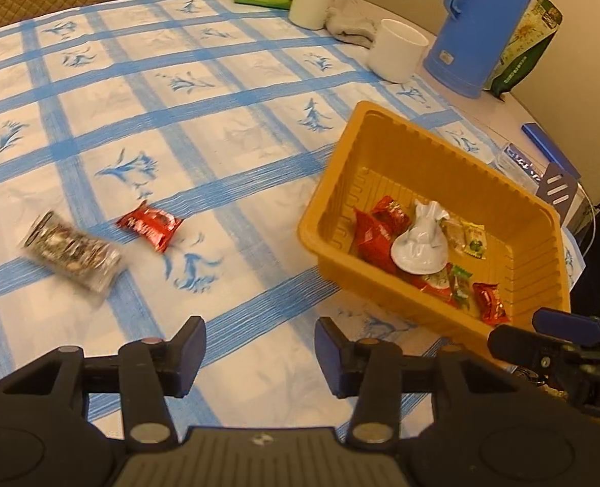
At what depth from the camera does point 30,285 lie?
23.5 cm

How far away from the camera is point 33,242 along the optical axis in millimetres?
235

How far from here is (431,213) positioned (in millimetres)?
368

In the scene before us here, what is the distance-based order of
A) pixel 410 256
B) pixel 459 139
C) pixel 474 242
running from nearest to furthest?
pixel 410 256, pixel 474 242, pixel 459 139

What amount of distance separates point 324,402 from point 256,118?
30.7 centimetres

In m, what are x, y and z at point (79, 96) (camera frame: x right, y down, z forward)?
(-0.251, -0.170, 0.359)

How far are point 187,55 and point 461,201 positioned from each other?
0.40 meters

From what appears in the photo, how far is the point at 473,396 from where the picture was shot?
70 millimetres

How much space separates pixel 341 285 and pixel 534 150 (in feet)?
1.82

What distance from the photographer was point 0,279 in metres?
0.23

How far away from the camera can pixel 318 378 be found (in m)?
0.27

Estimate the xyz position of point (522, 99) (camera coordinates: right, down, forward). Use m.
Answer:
(0.738, -0.455, 1.014)

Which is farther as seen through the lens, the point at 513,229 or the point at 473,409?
the point at 513,229

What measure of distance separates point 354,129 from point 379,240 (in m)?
0.11

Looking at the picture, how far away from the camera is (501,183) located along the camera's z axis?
37.6 centimetres

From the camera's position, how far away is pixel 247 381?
25.2 cm

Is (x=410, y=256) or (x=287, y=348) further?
(x=410, y=256)
